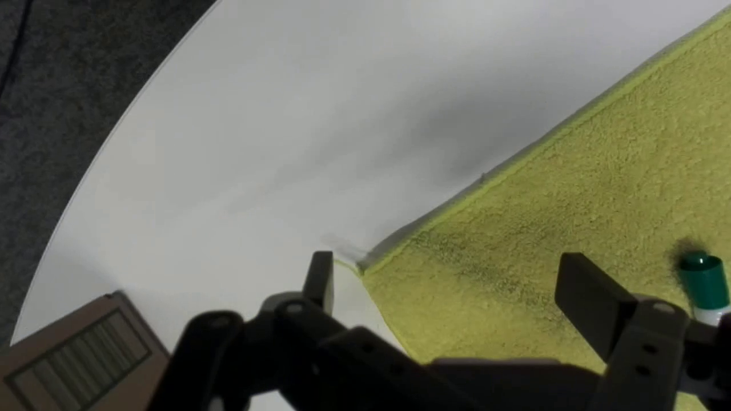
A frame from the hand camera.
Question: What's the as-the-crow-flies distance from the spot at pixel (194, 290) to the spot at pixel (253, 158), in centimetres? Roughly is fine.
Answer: About 10 cm.

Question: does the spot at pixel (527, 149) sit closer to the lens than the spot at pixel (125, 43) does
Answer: Yes.

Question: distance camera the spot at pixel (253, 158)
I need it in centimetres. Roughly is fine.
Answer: About 25 cm.

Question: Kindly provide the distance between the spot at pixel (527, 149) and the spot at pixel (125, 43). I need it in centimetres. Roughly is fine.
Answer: About 111 cm.

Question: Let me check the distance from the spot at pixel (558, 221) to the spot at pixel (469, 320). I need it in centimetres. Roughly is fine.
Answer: About 8 cm.

